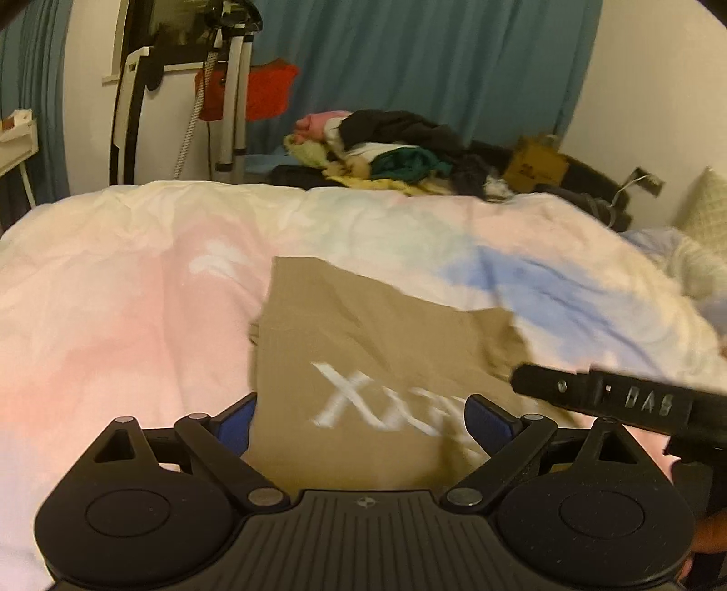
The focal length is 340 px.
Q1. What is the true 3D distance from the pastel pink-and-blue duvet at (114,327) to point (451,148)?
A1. 1.215 m

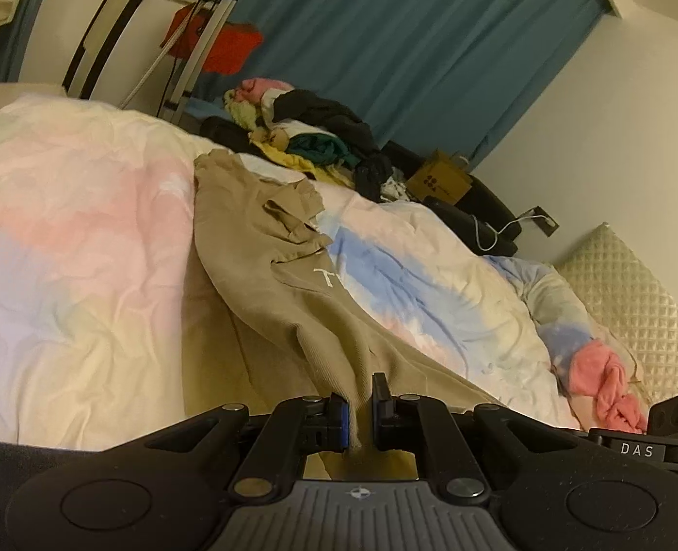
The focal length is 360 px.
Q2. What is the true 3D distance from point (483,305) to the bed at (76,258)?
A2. 0.870 m

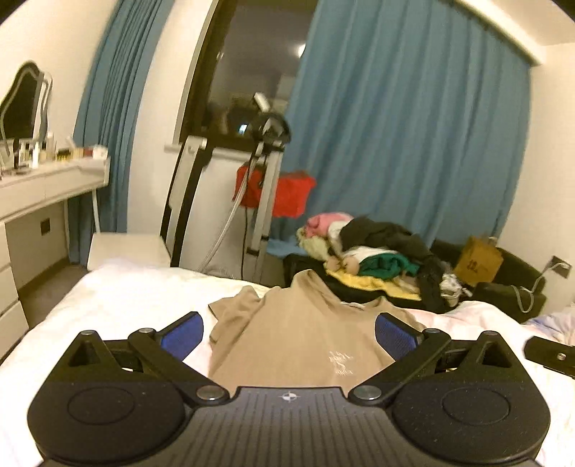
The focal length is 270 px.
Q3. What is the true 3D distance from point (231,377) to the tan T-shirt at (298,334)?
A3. 0.154 m

